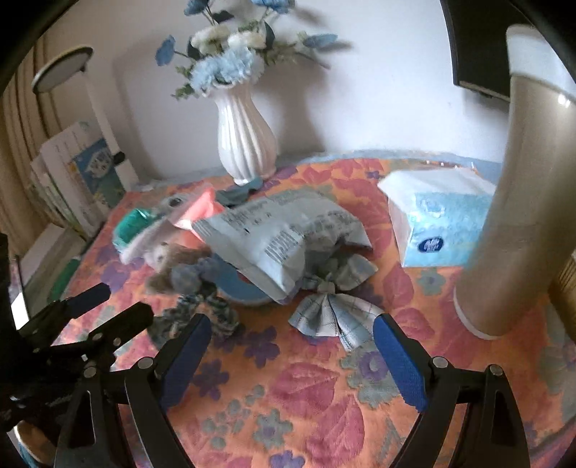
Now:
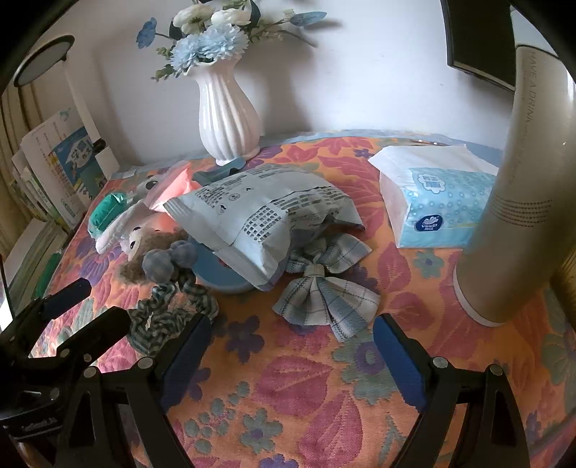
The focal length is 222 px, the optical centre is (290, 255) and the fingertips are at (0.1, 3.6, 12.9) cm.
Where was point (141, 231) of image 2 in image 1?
[169, 247]
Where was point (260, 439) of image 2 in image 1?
[272, 436]
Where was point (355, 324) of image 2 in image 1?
[361, 336]
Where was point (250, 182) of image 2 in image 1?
[270, 208]
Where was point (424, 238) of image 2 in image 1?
[427, 259]
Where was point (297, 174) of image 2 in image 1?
[313, 200]
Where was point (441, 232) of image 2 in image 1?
[442, 253]
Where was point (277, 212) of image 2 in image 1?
[295, 238]
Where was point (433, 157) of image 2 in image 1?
[437, 181]
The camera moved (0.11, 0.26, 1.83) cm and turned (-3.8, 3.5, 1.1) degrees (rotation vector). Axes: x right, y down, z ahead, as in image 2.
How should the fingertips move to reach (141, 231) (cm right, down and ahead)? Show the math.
Same point in image 1: (169, 247)
Lens distortion: too large to triangulate
Depth by eye ≈ 14.0 cm
Right of the camera ≈ -11.3 cm
Down from the camera ≈ -1.8 cm
From the fingertips = (right, down, depth) - fingertips = (-11.3, -1.8, 14.0) - (0.1, 3.6, 12.9) = (-11.4, -5.4, 1.1) cm
Between the fingers? no
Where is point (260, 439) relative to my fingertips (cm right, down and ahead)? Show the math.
Same point in image 1: (272, 436)
Lens distortion: large, but it mostly cancels out here
Corrected for the turn = (272, 436) rotated by (3.8, -3.5, -1.1) degrees = (263, 414)
Parallax in y = 414 - 439 = -25 px
Pixels from centre = 414 - 255 = 159 px
Depth = (focal length · move down - pixels from centre · move ahead) / parallax = (222 · 0.26 - 159 · 1.83) / (-25) = (57.72 - 290.97) / (-25) = -233.25 / (-25) = 9.3 cm
Right of the camera ≈ -1.7 cm
Down from the camera ≈ 10.4 cm
From the fingertips = (right, down, depth) - fingertips = (-1.7, 10.4, 9.3) - (0.1, 3.6, 12.9) = (-1.8, 6.8, -3.6) cm
Between the fingers? no
